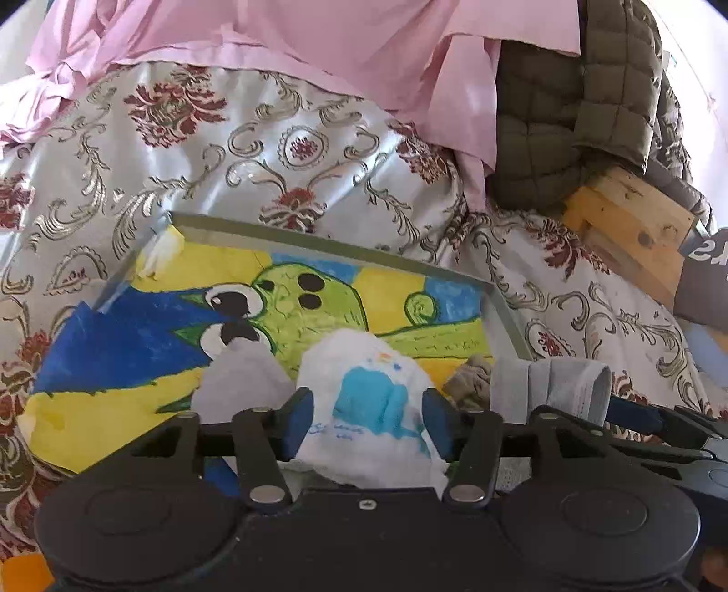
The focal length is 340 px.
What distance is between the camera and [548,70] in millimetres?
421

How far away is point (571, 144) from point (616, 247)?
18.3cm

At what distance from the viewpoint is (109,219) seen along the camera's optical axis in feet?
0.79

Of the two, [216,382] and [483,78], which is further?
[483,78]

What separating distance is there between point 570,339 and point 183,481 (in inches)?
14.76

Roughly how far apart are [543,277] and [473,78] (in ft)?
1.15

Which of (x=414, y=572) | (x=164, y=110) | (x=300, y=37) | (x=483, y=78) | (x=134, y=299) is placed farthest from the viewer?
(x=300, y=37)

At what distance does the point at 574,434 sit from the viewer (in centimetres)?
7.7

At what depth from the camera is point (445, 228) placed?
1.422ft

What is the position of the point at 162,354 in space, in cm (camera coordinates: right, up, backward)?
(-14.4, -2.8, -20.6)

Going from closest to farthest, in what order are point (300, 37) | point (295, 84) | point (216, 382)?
point (216, 382), point (295, 84), point (300, 37)

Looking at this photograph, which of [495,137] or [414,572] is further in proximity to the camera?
[495,137]

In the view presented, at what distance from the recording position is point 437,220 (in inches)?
16.41

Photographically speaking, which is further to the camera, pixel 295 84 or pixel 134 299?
pixel 295 84

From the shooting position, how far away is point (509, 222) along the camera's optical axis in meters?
0.50

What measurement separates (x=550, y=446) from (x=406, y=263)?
0.888 feet

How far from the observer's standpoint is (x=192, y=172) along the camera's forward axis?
12.00 inches

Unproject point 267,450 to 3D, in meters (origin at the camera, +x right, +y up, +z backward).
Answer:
(-0.024, -0.033, -0.075)

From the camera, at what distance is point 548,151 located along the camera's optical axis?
46.7 centimetres

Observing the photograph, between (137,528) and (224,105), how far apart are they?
1.501 feet

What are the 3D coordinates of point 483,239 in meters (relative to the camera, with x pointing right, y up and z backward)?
(0.170, 0.110, -0.473)

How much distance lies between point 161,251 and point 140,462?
0.814 ft

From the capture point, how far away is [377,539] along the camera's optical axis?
0.160ft
